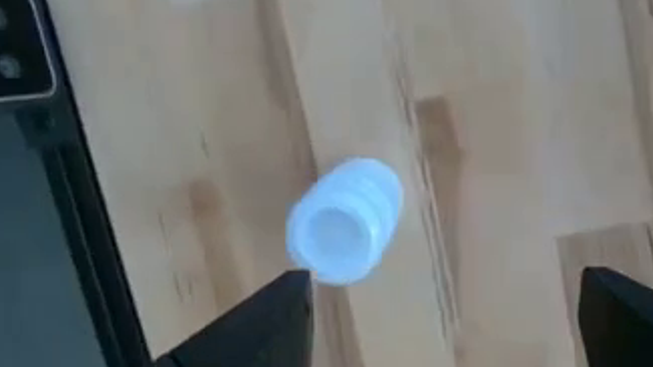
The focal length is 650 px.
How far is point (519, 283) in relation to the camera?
10.05 inches

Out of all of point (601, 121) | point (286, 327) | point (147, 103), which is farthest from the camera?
point (147, 103)

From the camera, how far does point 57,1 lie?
0.879 feet

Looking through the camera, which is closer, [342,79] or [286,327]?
[286,327]

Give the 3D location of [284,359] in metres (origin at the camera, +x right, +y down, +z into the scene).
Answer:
(-0.005, 0.023, 0.086)

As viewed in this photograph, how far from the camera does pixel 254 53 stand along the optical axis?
0.256m

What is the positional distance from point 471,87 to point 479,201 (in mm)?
45

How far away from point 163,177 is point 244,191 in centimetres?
3.4

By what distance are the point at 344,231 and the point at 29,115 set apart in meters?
0.154

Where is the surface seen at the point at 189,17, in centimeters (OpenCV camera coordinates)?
(-5.2, -6.5, 25.8)

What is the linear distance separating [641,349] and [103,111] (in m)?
0.240

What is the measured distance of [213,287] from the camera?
283 millimetres

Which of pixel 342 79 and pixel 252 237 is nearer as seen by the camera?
pixel 342 79

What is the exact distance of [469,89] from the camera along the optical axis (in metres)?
0.242

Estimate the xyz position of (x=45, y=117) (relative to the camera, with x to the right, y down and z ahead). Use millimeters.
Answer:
(-114, -27, 277)

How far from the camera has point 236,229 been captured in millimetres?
275

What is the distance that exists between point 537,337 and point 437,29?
131mm

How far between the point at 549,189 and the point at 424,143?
0.168 feet

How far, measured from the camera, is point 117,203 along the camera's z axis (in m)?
0.283

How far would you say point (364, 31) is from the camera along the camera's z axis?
0.805ft

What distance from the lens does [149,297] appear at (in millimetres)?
291

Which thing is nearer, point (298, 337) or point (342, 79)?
point (298, 337)

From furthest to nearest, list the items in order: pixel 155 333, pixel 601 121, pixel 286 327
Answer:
pixel 155 333 → pixel 601 121 → pixel 286 327
